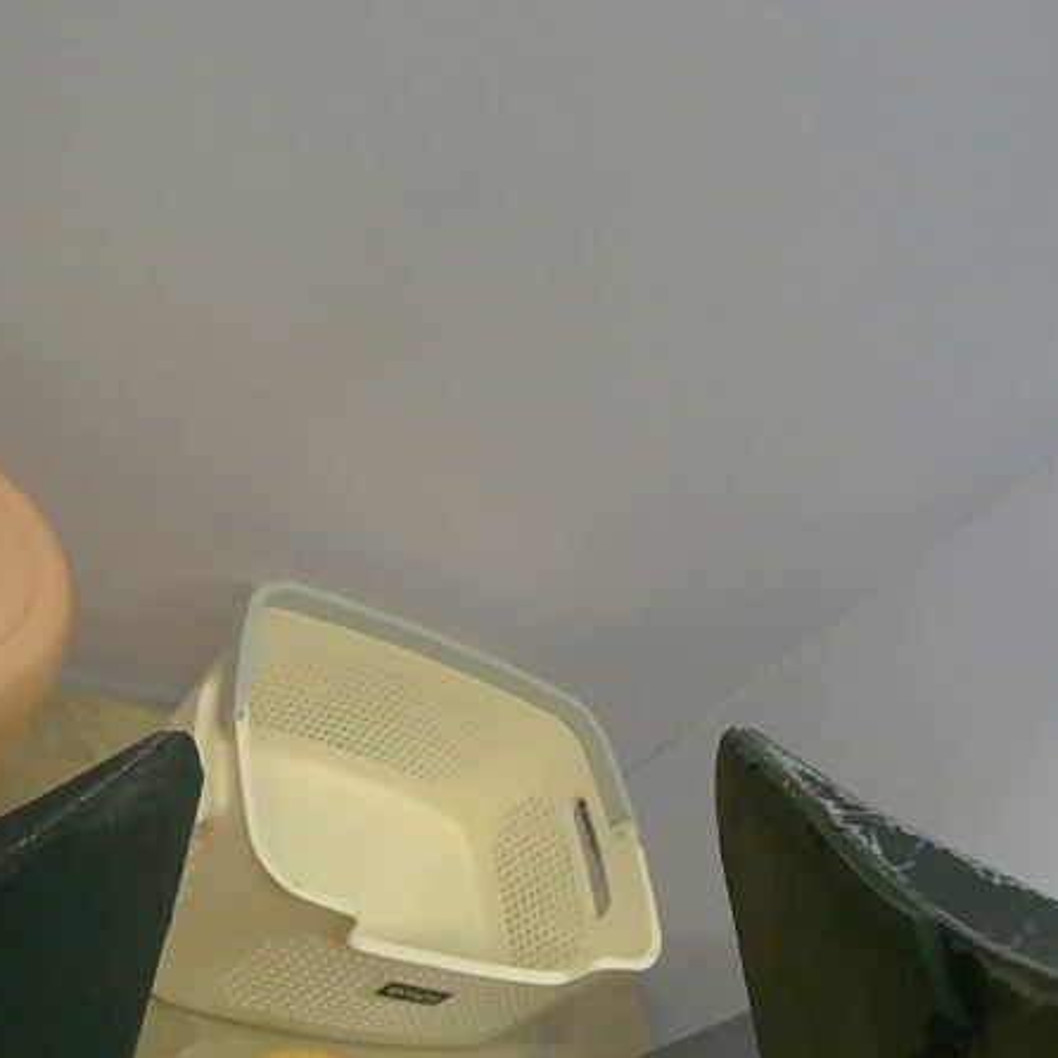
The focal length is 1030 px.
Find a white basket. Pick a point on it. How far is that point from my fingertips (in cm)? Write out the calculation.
Where the fingertips would meet: pixel (461, 745), depth ≈ 14.8 cm
White basket: pixel (418, 888), depth ≈ 92.8 cm
Forward = object depth - fingertip depth = 92.8 - 14.8 = 78.0 cm
Right of the fingertips ≈ -7.8 cm
Down from the fingertips ≈ 25.6 cm
Straight-line distance = √(forward² + right² + down²) = √(78.0² + (-7.8)² + 25.6²) = 82.5 cm
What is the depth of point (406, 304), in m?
0.665
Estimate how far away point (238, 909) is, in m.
0.632
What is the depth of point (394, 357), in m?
0.693
